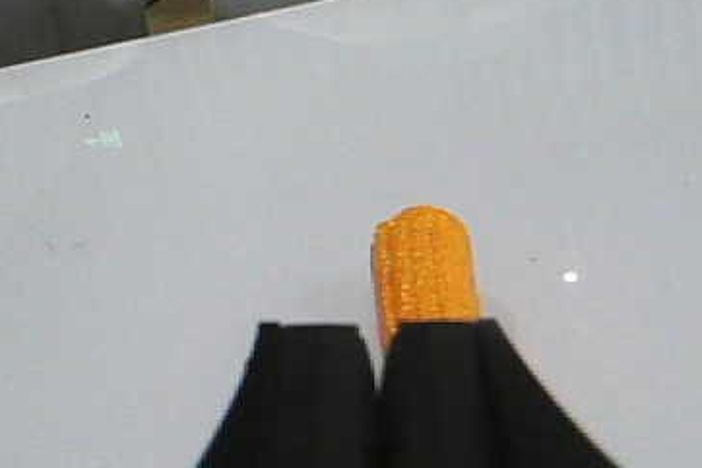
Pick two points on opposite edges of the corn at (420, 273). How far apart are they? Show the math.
True size ≈ 4.2 cm
Edge pixels: (374, 281), (474, 265)
Size in pixels = √((474 - 374)² + (281 - 265)²) = 101 px
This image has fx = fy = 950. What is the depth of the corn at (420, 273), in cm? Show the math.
Distance from the camera = focal length × true size / size in pixels = 950 × 4.2 / 101 = 39.5 cm
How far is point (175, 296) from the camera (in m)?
0.496
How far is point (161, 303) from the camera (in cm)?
49.2
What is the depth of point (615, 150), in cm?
52.5
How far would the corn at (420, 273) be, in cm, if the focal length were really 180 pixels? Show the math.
Distance from the camera = focal length × true size / size in pixels = 180 × 4.2 / 101 = 7.5 cm
